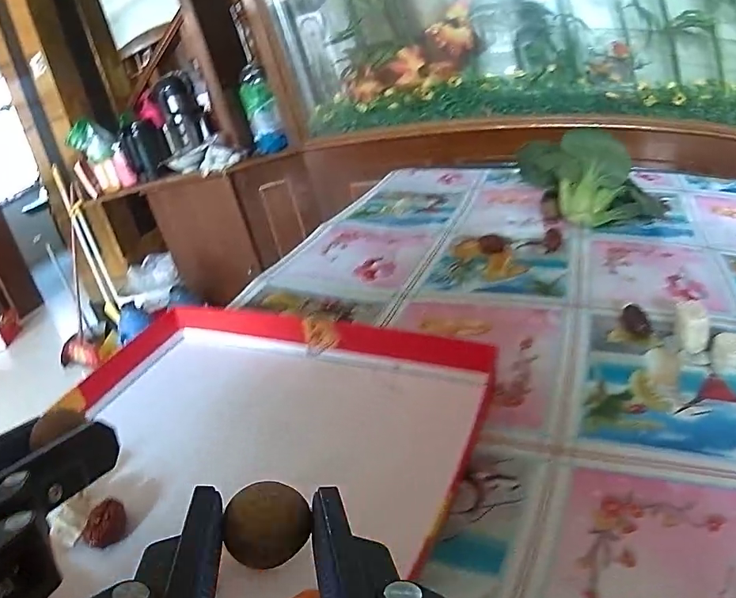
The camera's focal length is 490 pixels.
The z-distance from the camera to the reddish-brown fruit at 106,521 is 20.1 centimeters.
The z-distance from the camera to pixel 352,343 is 31.9 centimeters.
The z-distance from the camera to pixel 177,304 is 162.4 centimeters.
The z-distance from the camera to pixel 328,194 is 157.0 centimeters.
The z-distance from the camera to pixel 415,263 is 46.9 centimeters.
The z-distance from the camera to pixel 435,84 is 133.6 centimeters.
